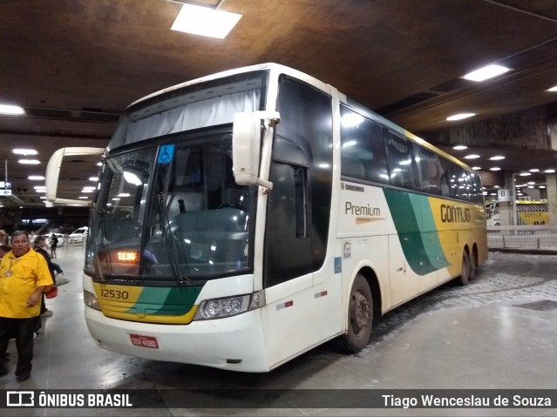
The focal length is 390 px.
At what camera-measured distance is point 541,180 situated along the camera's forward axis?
41.8 metres

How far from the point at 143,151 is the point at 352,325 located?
3.58m

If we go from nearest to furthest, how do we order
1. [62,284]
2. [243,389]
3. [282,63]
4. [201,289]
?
[201,289] → [243,389] → [282,63] → [62,284]

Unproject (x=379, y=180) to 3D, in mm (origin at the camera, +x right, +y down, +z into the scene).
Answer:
(1623, -448, 6201)

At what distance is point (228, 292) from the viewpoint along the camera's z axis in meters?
3.49

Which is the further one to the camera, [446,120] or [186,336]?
[446,120]

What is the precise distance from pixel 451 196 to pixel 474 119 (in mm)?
5778

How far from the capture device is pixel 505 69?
9088mm

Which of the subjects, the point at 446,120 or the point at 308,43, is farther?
the point at 446,120

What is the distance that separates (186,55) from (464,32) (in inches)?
209

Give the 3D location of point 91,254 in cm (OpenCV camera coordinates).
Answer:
(-214, 53, 442)

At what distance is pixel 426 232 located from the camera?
8.13 metres

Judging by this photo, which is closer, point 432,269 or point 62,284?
point 432,269

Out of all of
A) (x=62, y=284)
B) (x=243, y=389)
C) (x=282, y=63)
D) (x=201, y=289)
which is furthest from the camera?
(x=62, y=284)

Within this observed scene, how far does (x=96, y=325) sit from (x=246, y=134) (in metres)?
2.78

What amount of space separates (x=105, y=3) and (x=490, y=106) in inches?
455

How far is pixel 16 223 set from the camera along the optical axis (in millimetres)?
41374

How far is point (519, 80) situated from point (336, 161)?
7.93 metres

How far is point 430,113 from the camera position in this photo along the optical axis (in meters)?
12.5

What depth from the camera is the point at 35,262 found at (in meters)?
4.98

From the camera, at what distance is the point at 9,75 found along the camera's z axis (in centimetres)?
831

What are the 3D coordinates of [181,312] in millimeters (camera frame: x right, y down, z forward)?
(-906, 979, 3618)

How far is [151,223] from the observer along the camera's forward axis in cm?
387
